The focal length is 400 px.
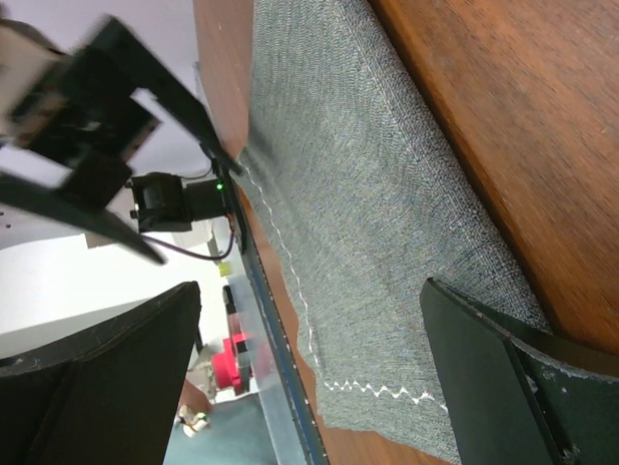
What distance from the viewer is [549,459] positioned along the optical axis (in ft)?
0.231

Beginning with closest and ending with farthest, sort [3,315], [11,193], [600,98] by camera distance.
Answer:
[600,98], [11,193], [3,315]

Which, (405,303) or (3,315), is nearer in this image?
(405,303)

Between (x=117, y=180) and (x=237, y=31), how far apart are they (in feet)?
0.590

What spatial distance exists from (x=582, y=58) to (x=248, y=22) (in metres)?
0.299

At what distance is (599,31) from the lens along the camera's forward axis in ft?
0.250

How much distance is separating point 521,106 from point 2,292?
2.973 meters

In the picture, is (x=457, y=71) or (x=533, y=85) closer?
(x=533, y=85)

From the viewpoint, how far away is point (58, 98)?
0.258 metres

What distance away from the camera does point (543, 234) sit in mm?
98

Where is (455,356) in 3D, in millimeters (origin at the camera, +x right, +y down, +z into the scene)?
(44, 38, 118)

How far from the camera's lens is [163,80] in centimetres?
27.1

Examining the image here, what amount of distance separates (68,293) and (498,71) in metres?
2.910

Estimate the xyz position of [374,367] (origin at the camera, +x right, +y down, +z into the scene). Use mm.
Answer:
(35, 74, 213)

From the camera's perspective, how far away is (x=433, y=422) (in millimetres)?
160

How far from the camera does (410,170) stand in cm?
13.8

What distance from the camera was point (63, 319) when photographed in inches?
100.17

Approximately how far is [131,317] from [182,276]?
2756mm

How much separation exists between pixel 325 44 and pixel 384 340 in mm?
144

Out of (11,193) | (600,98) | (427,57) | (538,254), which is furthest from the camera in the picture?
(11,193)

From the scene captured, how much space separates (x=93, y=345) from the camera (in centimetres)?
8.6

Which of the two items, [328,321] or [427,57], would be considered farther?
[328,321]

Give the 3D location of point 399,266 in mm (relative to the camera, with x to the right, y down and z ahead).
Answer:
(38, 14, 165)
